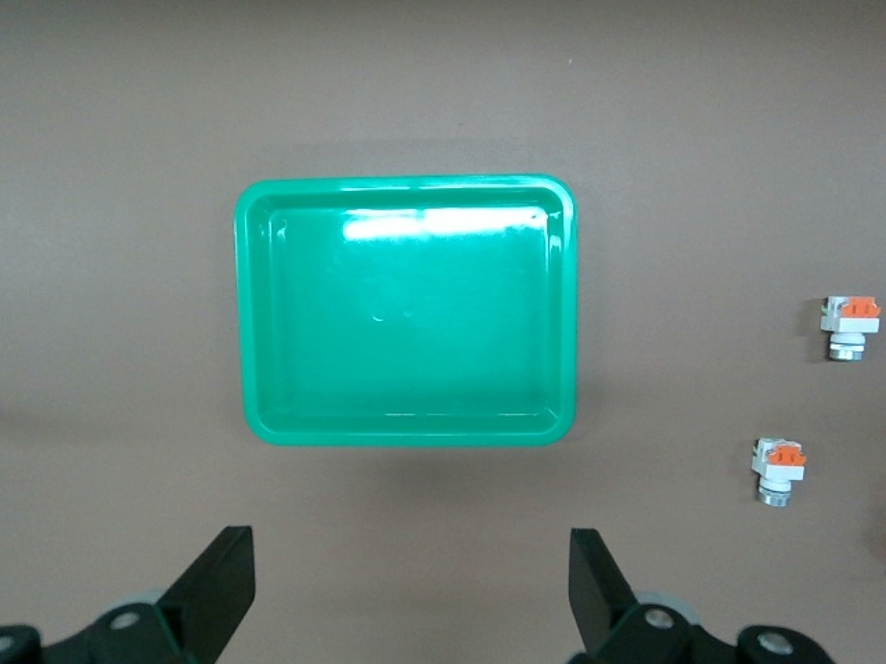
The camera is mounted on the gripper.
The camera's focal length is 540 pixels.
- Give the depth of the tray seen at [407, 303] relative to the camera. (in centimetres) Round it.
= 55
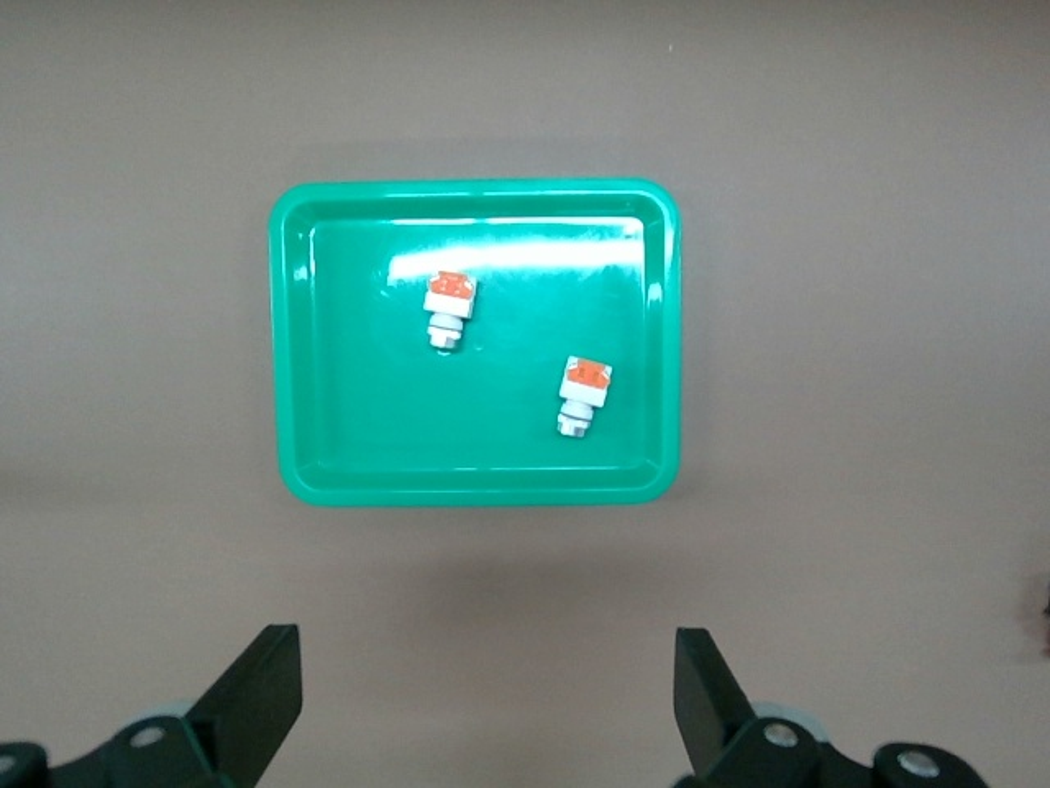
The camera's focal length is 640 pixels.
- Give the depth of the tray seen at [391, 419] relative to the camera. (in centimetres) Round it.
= 55
